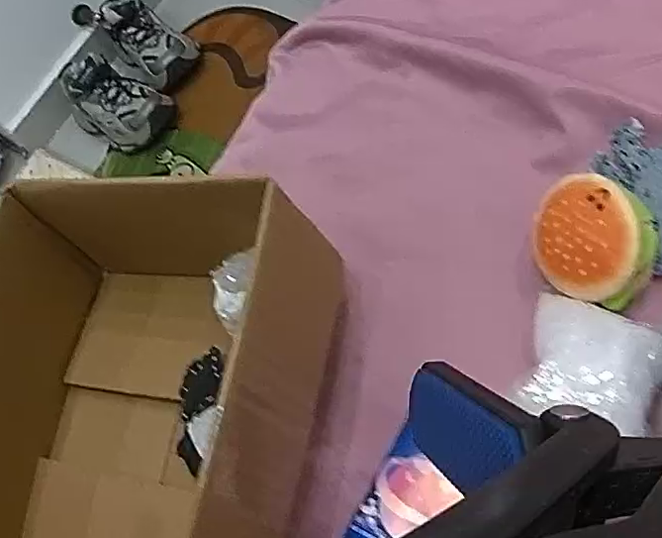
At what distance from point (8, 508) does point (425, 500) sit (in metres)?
0.202

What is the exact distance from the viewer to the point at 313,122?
15.66 inches

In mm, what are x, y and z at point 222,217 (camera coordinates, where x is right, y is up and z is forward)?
(-46, 22, 313)

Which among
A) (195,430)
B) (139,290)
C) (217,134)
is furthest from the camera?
(217,134)

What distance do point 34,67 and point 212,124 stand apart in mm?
383

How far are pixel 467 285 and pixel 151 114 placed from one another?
857mm

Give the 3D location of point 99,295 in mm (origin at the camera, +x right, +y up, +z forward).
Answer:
(-125, -16, 387)

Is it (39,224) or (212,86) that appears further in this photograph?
(212,86)

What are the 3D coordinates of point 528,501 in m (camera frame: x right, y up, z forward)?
(0.022, -0.025, 0.077)

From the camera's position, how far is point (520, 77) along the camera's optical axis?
1.114ft

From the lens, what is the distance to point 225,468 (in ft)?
0.792

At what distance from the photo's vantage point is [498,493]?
78 mm

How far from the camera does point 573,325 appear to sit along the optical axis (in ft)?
0.870

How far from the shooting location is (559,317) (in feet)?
0.888

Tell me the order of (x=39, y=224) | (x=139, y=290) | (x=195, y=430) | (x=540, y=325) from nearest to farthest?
(x=540, y=325) → (x=195, y=430) → (x=39, y=224) → (x=139, y=290)

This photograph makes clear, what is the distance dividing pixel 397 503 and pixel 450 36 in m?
0.241

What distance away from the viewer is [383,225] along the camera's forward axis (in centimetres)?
35.0

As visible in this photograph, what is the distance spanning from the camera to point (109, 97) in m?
1.084

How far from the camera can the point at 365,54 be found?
401 millimetres

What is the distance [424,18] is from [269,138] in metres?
0.111

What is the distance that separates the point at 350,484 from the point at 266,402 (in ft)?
0.213

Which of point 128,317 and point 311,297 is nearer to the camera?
point 311,297

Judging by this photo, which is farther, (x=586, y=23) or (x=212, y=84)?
(x=212, y=84)
